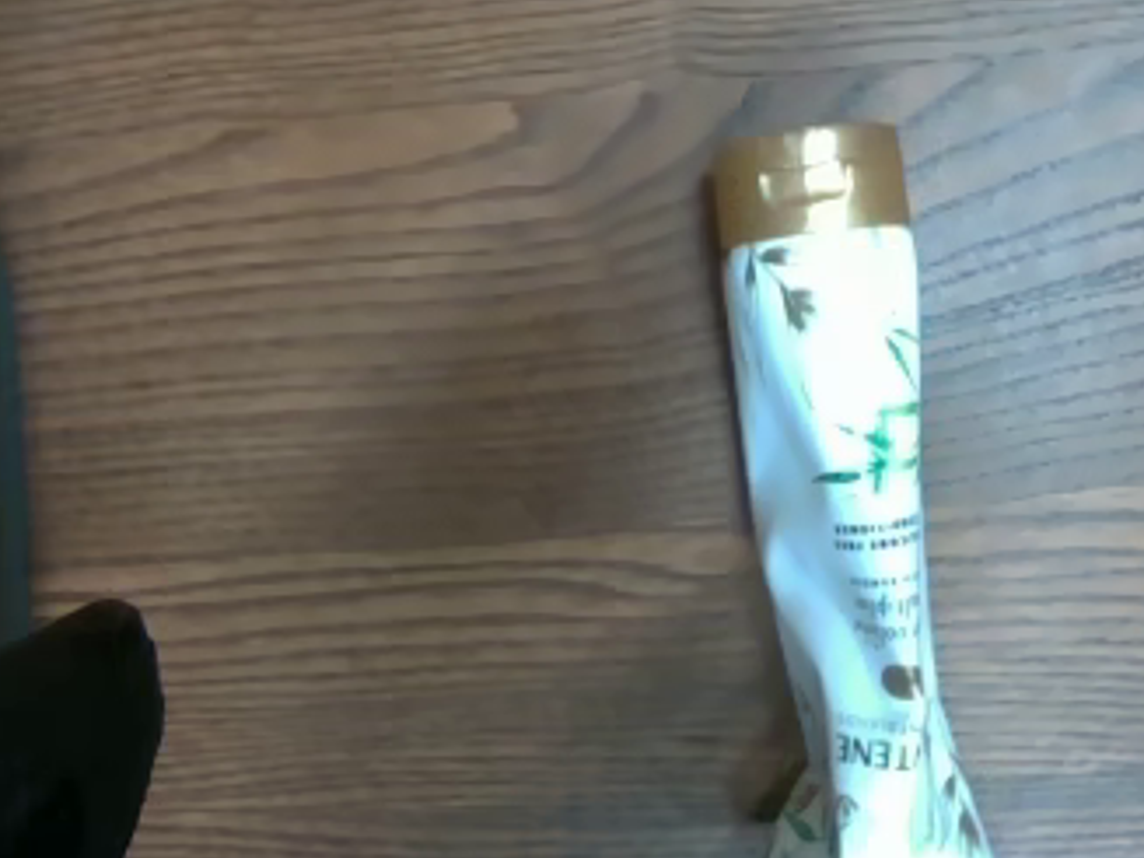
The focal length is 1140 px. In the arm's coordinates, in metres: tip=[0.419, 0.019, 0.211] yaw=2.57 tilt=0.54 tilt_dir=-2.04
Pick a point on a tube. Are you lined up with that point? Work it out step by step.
Tube: pixel (830, 506)
Spot straight below the gripper: (776, 471)
Gap right in the image ≈ 0.013 m
Gap up in the image ≈ -0.007 m
Image right, in the arm's axes = (cos(yaw), sin(yaw)) = (cos(2.57), sin(2.57)) = (-0.841, 0.541)
Image up, in the arm's axes = (-sin(yaw), cos(yaw)) = (-0.541, -0.841)
Move = gap right × image right + gap up × image up = 0.013 × (-0.841, 0.541) + (-0.007) × (-0.541, -0.841) = (-0.007, 0.013) m
Goal = tip + move = (0.419, 0.019) + (-0.007, 0.013) = (0.412, 0.032) m
Length of the move = √((-0.007)² + 0.013²) = 0.015 m
Lined up (within 0.02 m)? 0.015 < 0.02, so yes
